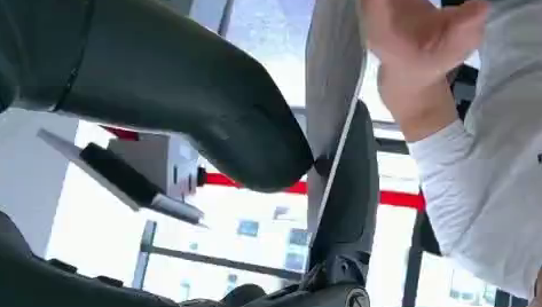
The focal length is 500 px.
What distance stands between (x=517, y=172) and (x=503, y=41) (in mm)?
227

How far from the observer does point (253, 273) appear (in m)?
3.704

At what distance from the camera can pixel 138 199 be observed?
108.4 centimetres

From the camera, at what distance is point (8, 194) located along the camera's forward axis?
3.014m

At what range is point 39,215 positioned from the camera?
2993 mm

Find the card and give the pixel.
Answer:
(335,57)

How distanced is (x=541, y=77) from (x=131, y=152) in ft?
2.947

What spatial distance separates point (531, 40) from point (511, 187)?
0.240m

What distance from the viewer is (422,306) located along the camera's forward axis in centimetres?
333.7

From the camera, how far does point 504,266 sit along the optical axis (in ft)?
2.398

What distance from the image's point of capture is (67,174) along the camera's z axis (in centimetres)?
306.2

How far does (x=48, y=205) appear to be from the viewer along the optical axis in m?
3.012

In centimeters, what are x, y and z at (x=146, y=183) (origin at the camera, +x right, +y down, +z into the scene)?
(-28.2, 7.2, 116.2)

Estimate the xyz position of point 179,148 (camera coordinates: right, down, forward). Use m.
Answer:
(-0.232, -0.010, 1.311)
